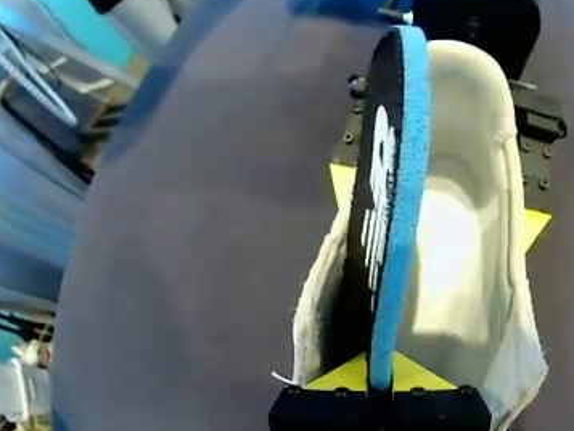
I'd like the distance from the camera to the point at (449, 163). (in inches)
5.4 in.
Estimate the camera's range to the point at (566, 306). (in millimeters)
145 mm.
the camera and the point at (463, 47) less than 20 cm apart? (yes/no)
Yes.
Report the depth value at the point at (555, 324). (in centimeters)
14.5 cm.
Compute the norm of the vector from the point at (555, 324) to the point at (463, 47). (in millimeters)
166 mm.
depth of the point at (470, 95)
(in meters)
0.101 m.
